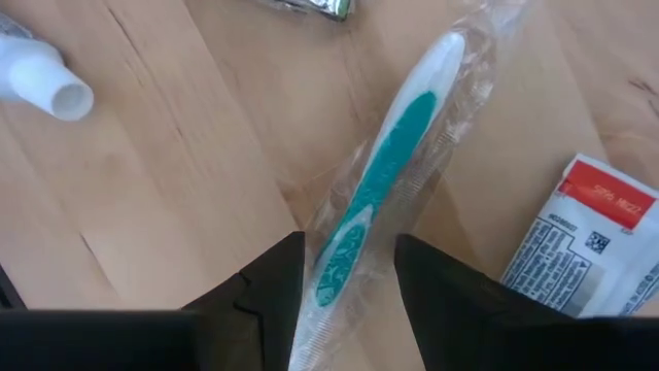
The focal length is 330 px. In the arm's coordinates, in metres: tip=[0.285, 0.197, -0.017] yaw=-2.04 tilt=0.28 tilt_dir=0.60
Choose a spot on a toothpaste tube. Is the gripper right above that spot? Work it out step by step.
Toothpaste tube: pixel (591, 237)
Where the gripper would land: (358, 243)
Offset right in the picture ~ 0.060 m
Offset up in the picture ~ 0.012 m
Picture right, in the arm's axes = (cos(yaw), sin(yaw)) = (cos(-2.04), sin(-2.04)) = (-0.452, -0.892)
Picture up, in the arm's axes = (-sin(yaw), cos(yaw)) = (0.892, -0.452)
Move = offset right * picture right + offset up * picture up = 0.060 * (-0.452, -0.892) + 0.012 * (0.892, -0.452) = (-0.016, -0.059) m
Target = tip + move = (0.285, 0.197) + (-0.016, -0.059) = (0.269, 0.138) m
Length of the move = sqrt((-0.016)**2 + (-0.059)**2) = 0.061 m
Lined up (within 0.02 m)? 0.061 >= 0.02, so no
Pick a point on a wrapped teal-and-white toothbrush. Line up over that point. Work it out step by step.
Wrapped teal-and-white toothbrush: pixel (386, 176)
Where the gripper would land: (358, 243)
Offset right in the picture ~ 0.010 m
Offset up in the picture ~ 0.025 m
Picture right, in the arm's axes = (cos(yaw), sin(yaw)) = (cos(-2.04), sin(-2.04)) = (-0.452, -0.892)
Picture up, in the arm's axes = (-sin(yaw), cos(yaw)) = (0.892, -0.452)
Move = offset right * picture right + offset up * picture up = 0.010 * (-0.452, -0.892) + 0.025 * (0.892, -0.452) = (0.018, -0.020) m
Target = tip + move = (0.285, 0.197) + (0.018, -0.020) = (0.303, 0.177) m
Length of the move = sqrt(0.018**2 + (-0.020)**2) = 0.027 m
Lined up before moving (within 0.02 m)? 0.027 >= 0.02, so no
